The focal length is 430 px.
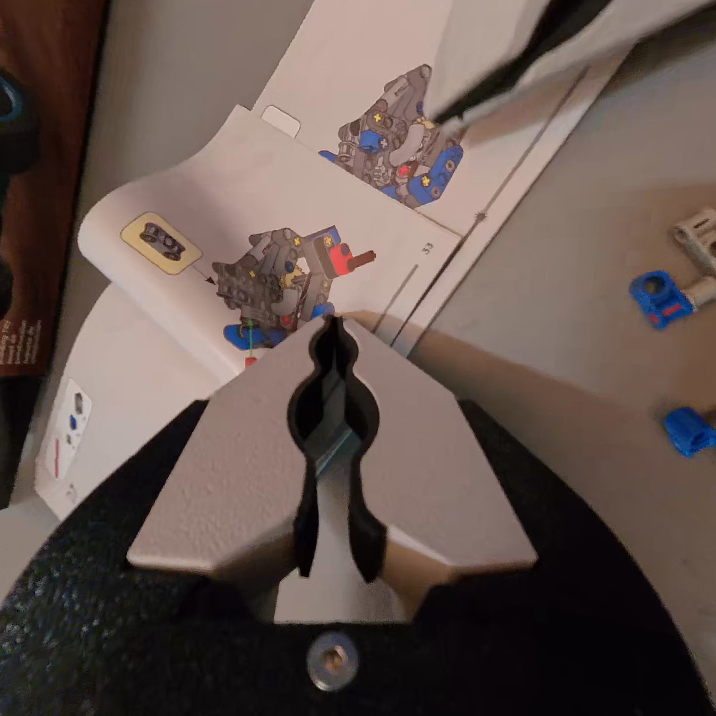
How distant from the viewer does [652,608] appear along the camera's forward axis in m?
0.06

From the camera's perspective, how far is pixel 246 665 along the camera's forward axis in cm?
4.8

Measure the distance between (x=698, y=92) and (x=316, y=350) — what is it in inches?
5.06

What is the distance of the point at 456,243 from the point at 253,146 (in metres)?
0.09

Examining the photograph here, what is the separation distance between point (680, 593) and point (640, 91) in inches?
5.68

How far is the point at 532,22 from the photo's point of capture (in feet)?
0.32

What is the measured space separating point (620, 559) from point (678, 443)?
0.07m

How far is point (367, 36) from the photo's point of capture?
152 mm

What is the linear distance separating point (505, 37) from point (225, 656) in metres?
0.13

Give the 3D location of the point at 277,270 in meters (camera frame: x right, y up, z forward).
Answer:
(-0.031, 0.033, 0.160)

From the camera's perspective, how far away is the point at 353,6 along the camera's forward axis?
15.4 centimetres

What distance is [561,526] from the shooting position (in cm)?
7.1

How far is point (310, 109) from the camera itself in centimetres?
15.8

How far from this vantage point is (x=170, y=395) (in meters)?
0.16

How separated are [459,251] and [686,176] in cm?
6.3

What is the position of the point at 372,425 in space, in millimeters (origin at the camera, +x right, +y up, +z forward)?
(3, -15, 97)

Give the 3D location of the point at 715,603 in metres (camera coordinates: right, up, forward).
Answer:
(0.099, -0.068, 0.123)

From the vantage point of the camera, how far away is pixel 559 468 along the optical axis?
134 mm
